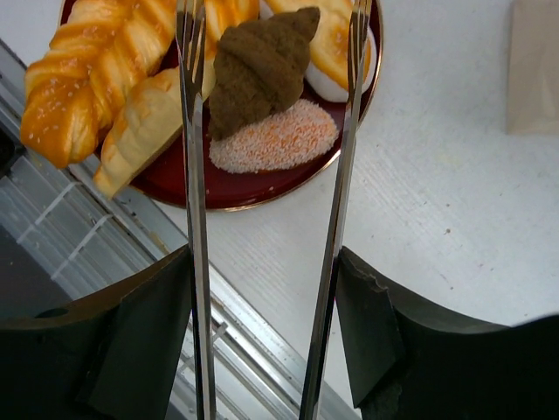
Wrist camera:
### Exercise: find the lateral displacement from the fingertips to the plate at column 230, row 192.
Looks like 4.3 cm left.

### Does the loaf at column 113, row 43 lie left or right of the jaws?
Left for the loaf at column 113, row 43.

### If the gripper moves 50 cm in the direction it points, is it still short of the loaf at column 113, row 43, or not? Answer yes or no.
no

### Along the gripper's pointing direction, how far is the fingertip plane from the plate?
Around 14.8 cm to go.

